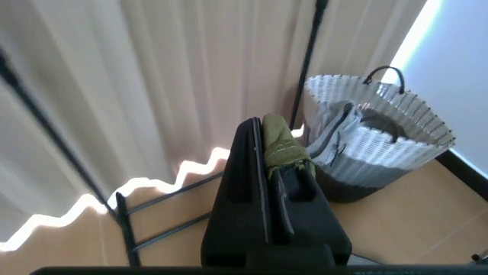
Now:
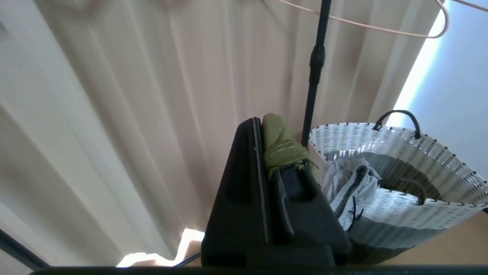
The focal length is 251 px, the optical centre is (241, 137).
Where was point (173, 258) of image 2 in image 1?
[173, 183]
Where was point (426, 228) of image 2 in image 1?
[396, 167]
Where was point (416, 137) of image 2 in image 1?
[400, 92]
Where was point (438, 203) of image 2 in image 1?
[408, 142]
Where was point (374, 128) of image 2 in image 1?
[365, 82]
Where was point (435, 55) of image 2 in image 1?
[431, 22]
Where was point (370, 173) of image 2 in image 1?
[355, 113]
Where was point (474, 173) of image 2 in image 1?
[443, 123]
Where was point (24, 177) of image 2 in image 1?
[53, 83]
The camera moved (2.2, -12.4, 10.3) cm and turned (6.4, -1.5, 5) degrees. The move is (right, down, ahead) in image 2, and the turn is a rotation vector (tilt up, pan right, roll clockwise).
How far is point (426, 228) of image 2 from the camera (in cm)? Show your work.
In image 1: (396, 167)
Lens distortion: small
With the camera's turn undone = (396, 167) rotated by (-6.4, 1.5, -5) degrees = (411, 182)
Shift in y = 182 - 228 = -46 px
Pixels from centre = 182 - 137 = 45 px
Depth = (focal length · move down - pixels from centre · move ahead) / shift = (251 · (-12.4) - 45 · 10.3) / (-46) = (-3112.4 - 463.5) / (-46) = -3575.9 / (-46) = 77.7 cm
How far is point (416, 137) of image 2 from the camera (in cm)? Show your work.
In image 1: (400, 92)
Lens distortion: small
With the camera's turn undone = (400, 92) rotated by (-6.4, 1.5, -5) degrees = (403, 106)
Shift in y = 106 - 137 = -31 px
Pixels from centre = 106 - 137 = -31 px
Depth = (focal length · move down - pixels from centre · move ahead) / shift = (251 · (-12.4) - (-31) · 10.3) / (-31) = (-3112.4 - (-319.3)) / (-31) = -2793.1 / (-31) = 90.1 cm
